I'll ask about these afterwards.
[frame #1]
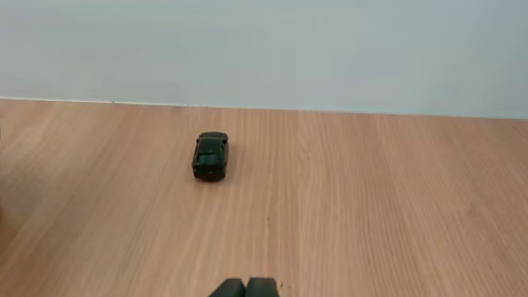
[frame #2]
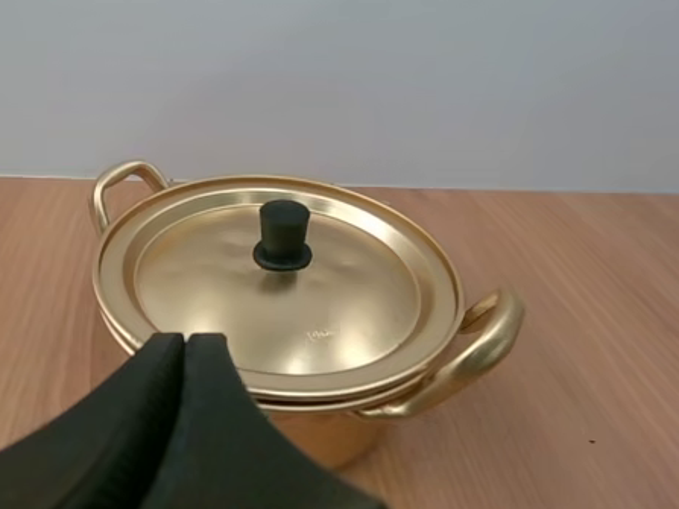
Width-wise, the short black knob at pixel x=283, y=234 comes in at 2.0 centimeters.
